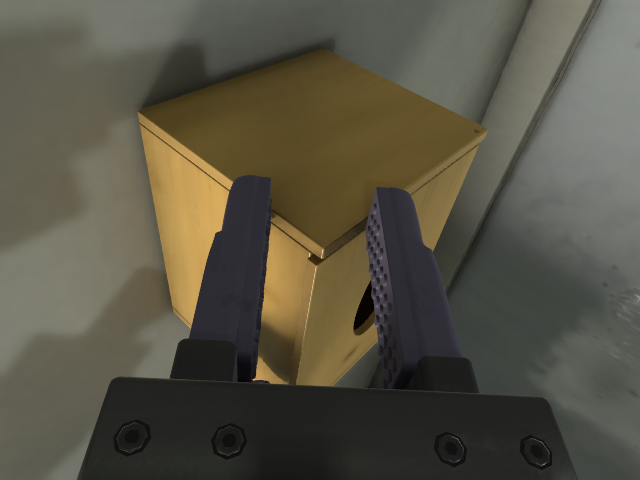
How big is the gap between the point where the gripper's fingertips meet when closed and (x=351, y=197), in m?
0.014

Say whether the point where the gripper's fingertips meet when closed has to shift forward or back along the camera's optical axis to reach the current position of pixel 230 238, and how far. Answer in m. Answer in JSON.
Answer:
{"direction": "back", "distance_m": 0.026}

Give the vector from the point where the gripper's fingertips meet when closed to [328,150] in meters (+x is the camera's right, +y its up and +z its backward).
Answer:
(0.003, 0.021, -0.027)

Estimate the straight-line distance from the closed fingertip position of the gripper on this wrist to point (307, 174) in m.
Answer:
0.019

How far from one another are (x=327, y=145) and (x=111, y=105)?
0.074 m

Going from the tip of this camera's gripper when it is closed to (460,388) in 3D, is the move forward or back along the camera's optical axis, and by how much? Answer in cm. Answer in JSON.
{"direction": "back", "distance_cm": 4.8}

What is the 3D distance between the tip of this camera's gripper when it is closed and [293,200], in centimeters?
1.0

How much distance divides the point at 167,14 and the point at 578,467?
2.433 feet

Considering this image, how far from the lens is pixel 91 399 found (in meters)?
0.233

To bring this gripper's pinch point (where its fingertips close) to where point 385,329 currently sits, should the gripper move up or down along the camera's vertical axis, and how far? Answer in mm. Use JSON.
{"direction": "down", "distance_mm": 31}

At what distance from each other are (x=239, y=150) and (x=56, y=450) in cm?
19.5

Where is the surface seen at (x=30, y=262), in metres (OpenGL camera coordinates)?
(-0.103, -0.008, -0.161)

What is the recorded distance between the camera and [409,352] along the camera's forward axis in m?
0.088

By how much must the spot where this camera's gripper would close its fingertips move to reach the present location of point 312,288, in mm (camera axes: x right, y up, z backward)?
(-2, -25, -3)

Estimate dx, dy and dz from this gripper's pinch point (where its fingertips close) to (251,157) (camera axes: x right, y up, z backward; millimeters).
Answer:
(-23, 17, -18)

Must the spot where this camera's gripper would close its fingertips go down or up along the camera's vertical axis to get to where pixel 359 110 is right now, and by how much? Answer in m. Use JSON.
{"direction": "up", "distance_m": 0.041}

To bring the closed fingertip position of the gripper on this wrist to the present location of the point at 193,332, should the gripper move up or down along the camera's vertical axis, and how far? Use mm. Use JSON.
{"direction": "down", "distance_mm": 28}

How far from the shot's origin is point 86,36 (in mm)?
134

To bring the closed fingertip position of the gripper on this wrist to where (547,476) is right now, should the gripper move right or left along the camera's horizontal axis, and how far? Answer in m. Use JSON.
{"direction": "right", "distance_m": 0.032}

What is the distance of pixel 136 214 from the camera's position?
18.7 centimetres
